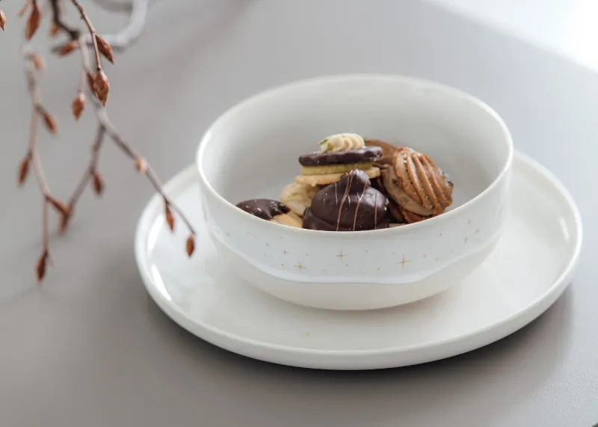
camera-nearest of pixel 501,102 and pixel 51,279 - pixel 51,279
camera-nearest of the chocolate glazed cookie located at 347,206 and pixel 534,194 - the chocolate glazed cookie located at 347,206
pixel 392,316 distance from viewpoint - 21.4 in
viewer distance to the white ceramic plate - 21.0 in
the chocolate-dipped cookie located at 338,160 depth value - 22.6 in
direct distance the chocolate-dipped cookie located at 338,160–the chocolate glazed cookie located at 347,206 - 1.7 in
